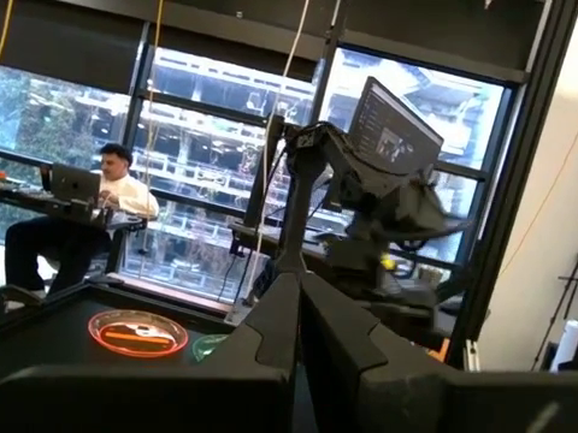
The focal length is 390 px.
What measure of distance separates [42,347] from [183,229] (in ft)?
8.59

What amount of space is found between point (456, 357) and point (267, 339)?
0.83m

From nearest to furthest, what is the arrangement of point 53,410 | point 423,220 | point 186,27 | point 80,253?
point 53,410, point 423,220, point 80,253, point 186,27

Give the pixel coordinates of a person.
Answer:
(131, 193)

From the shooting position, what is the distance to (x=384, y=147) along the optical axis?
1.14 meters

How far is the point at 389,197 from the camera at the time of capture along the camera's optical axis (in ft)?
1.68

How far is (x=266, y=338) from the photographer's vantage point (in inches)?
2.61

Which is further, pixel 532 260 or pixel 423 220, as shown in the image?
pixel 532 260

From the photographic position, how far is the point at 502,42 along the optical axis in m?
3.03

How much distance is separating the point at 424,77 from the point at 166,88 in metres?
2.01

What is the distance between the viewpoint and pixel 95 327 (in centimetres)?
58.7

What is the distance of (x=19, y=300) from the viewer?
1.901ft

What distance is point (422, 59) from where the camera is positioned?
9.842ft

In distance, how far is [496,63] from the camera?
3040 mm

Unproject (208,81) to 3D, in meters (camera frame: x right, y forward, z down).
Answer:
(-0.616, 2.933, -1.030)

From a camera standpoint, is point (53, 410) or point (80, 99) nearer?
point (53, 410)

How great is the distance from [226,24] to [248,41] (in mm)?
197

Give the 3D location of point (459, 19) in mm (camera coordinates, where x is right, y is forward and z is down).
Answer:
(1252, 2985, -1458)
